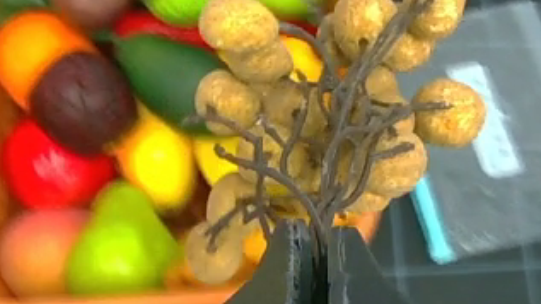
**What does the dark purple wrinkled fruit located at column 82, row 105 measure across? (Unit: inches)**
2.4

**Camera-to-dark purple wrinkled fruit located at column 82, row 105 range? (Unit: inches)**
16.5

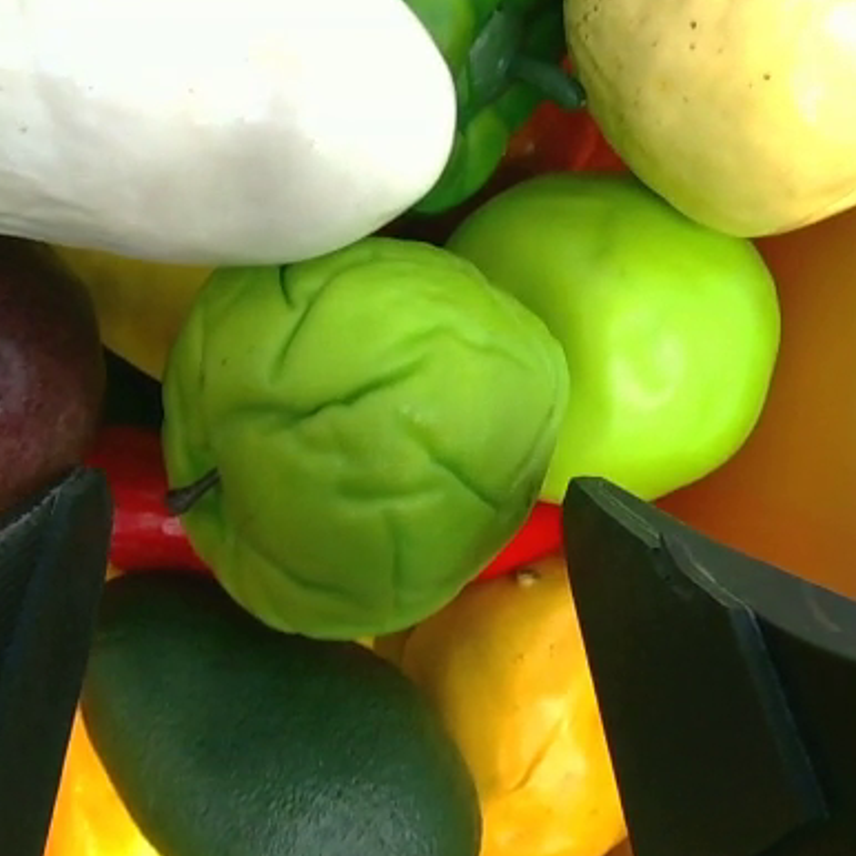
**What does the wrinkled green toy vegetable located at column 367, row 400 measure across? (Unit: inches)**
2.6

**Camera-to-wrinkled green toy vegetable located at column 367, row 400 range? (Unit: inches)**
5.0

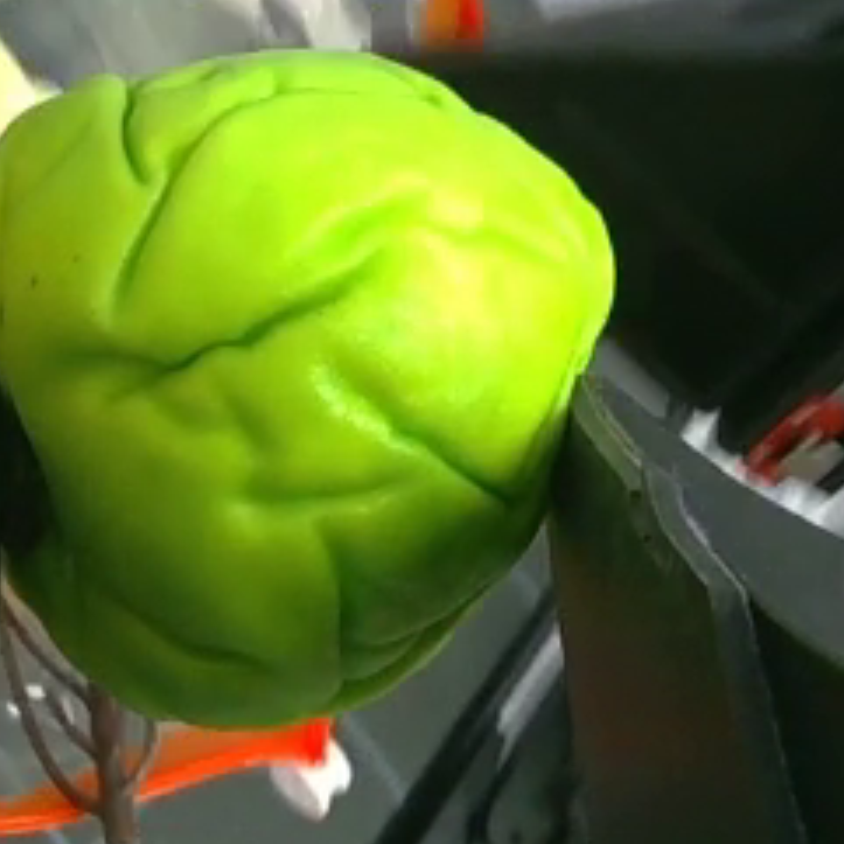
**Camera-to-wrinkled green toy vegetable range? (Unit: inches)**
4.6

